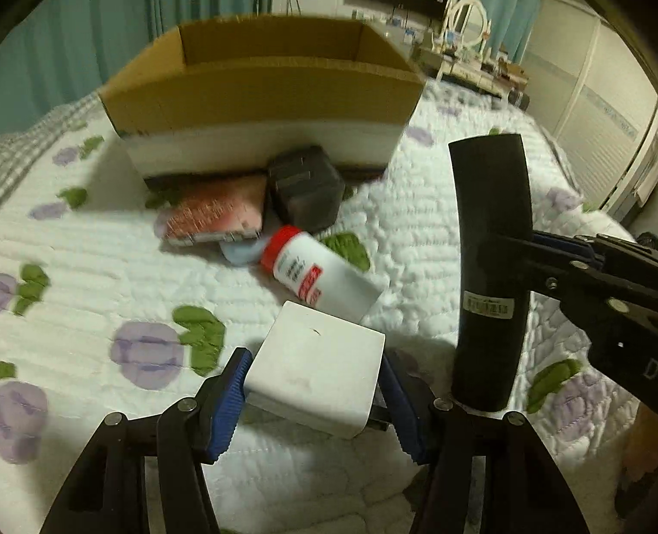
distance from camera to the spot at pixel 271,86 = 13.3 cm
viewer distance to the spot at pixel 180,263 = 16.2 cm
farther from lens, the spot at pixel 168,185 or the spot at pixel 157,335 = the spot at pixel 168,185
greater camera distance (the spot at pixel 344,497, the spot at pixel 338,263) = the spot at pixel 338,263
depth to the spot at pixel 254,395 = 9.5 cm
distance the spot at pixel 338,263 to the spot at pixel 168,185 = 16.1 cm
